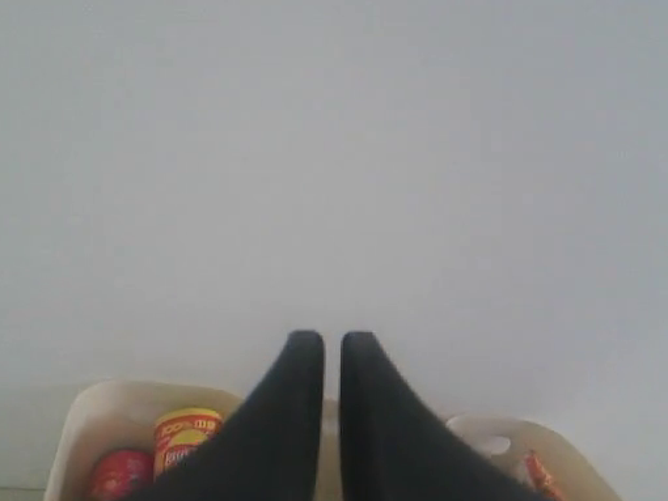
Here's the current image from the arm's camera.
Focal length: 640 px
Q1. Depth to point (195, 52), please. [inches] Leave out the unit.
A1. 19.2

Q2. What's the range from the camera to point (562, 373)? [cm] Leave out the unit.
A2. 73.3

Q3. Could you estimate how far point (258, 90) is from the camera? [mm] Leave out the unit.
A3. 511

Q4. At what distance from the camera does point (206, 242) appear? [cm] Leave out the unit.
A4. 57.4

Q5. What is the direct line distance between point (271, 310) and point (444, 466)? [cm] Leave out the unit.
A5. 56.0

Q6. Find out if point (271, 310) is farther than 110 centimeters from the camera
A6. no

